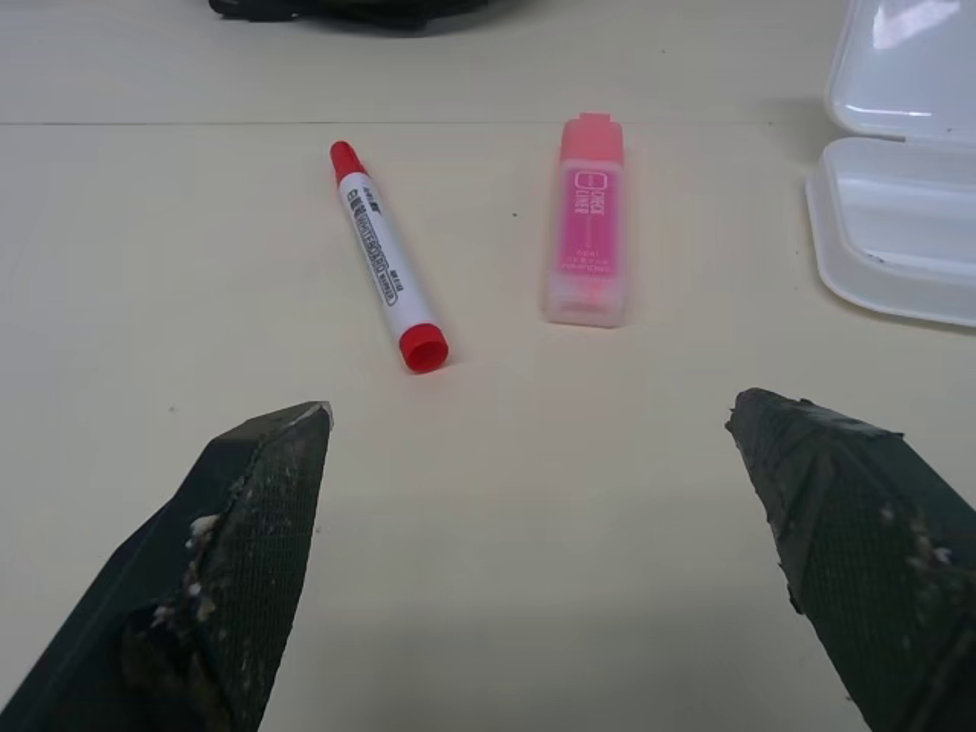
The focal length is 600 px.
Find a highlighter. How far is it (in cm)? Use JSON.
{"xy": [587, 267], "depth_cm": 19.1}
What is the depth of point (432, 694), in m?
0.10
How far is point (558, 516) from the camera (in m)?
0.14
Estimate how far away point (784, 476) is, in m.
0.09
